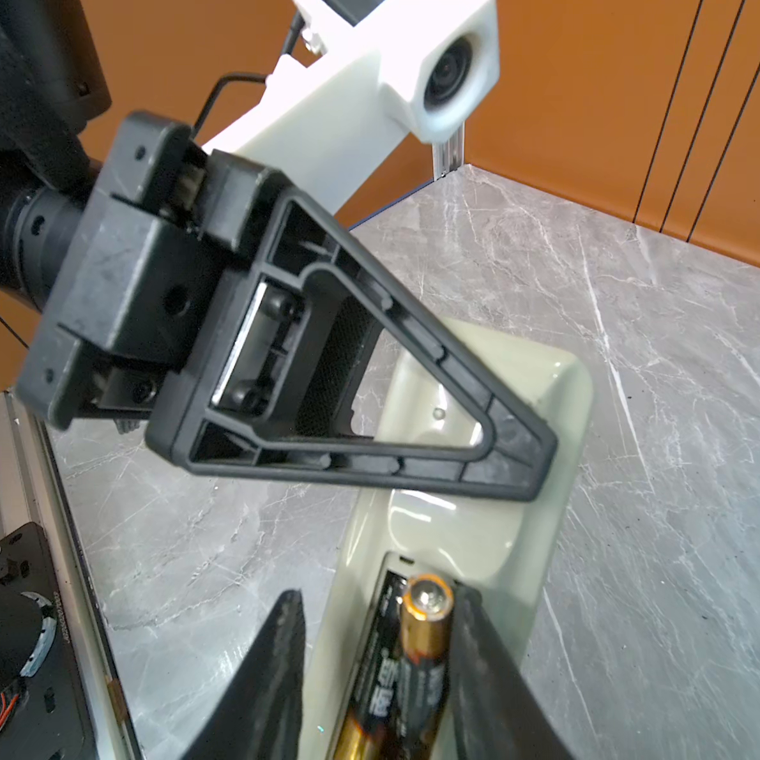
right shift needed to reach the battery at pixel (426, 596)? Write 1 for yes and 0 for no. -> 1
